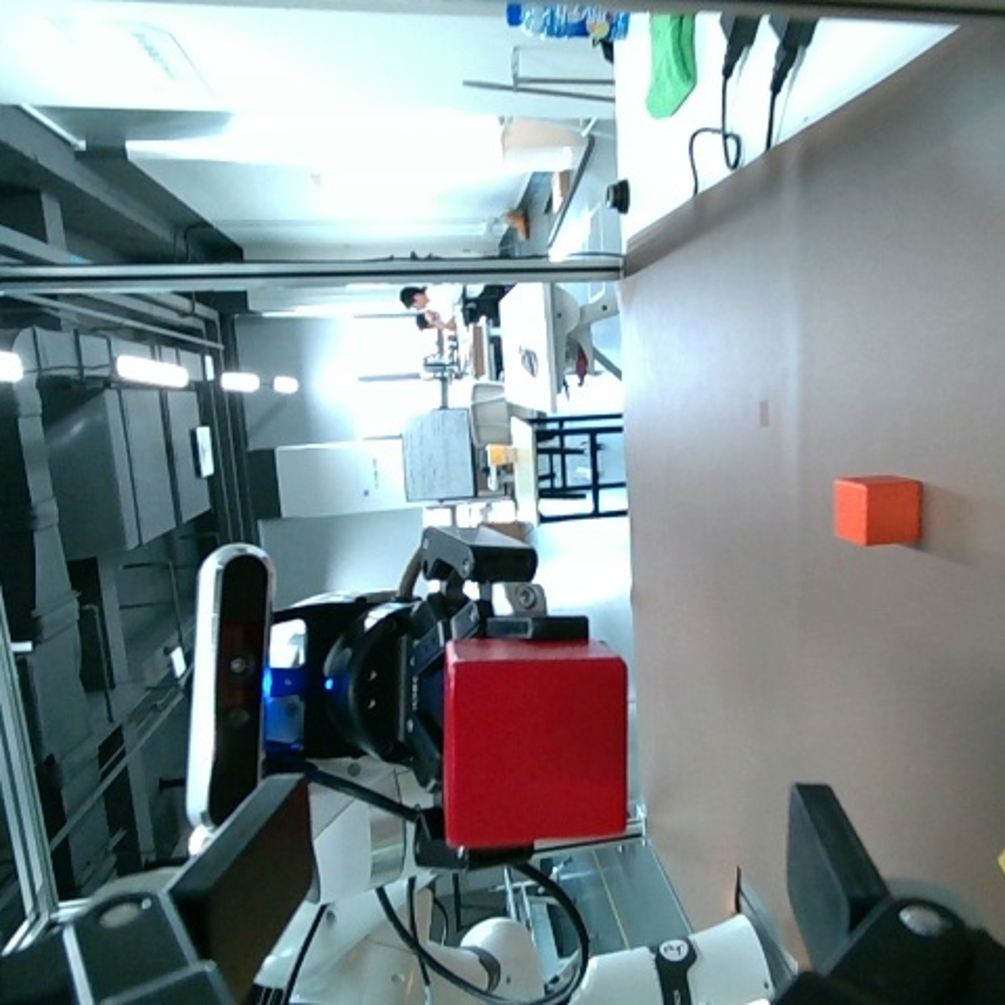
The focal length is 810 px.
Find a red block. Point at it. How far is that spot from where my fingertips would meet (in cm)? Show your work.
Where the fingertips would meet: pixel (557, 800), depth ≈ 16.4 cm
Red block: pixel (537, 710), depth ≈ 20.1 cm
Forward = object depth − fingertip depth = 20.1 − 16.4 = 3.7 cm
Right of the fingertips ≈ -0.7 cm
Down from the fingertips ≈ -0.9 cm
Distance = √(forward² + right² + down²) = √(3.7² + (-0.7)² + (-0.9)²) = 3.9 cm
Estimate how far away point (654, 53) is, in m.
1.214
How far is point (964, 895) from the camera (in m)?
0.616
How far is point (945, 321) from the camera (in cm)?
58.8
